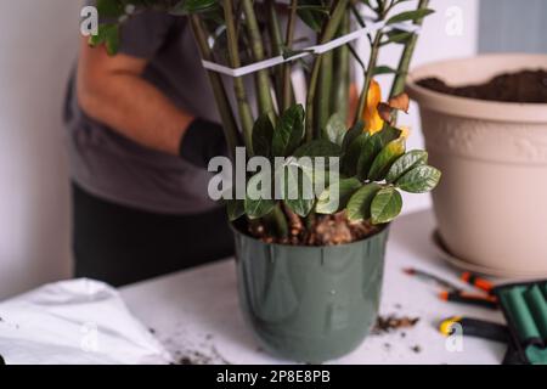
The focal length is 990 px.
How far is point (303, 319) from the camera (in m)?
1.291
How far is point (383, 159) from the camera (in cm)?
113.3
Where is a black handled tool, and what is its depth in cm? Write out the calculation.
Pixel: (469, 298)
Opposite edges: (439, 294), (496, 303)
Span in the image = sqrt((496 - 439)^2 + (303 - 294)^2) = 58 px
Real span ≈ 8.4 cm
Depth = focal length * real span / span in the image = 990 * 8.4 / 58 = 143.4 cm
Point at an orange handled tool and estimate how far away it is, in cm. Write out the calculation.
Pixel: (477, 281)
Opposite edges: (461, 275), (491, 288)
Span in the image = sqrt((491 - 461)^2 + (288 - 275)^2) = 33 px
Real span ≈ 5.0 cm
Depth = focal length * real span / span in the image = 990 * 5.0 / 33 = 150.0 cm
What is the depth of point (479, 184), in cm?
144.6
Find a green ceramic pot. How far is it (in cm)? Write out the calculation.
Pixel: (310, 294)
Opposite edges: (240, 296), (379, 293)
Span in the image = sqrt((379 - 240)^2 + (296 - 293)^2) = 139 px
Real span ≈ 18.2 cm
Depth = focal length * real span / span in the image = 990 * 18.2 / 139 = 129.6 cm
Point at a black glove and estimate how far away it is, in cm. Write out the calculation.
Pixel: (202, 142)
Opposite edges: (186, 159), (220, 125)
Span in the image = sqrt((220 - 186)^2 + (159 - 125)^2) = 48 px
Real span ≈ 7.5 cm
Depth = focal length * real span / span in the image = 990 * 7.5 / 48 = 154.7 cm
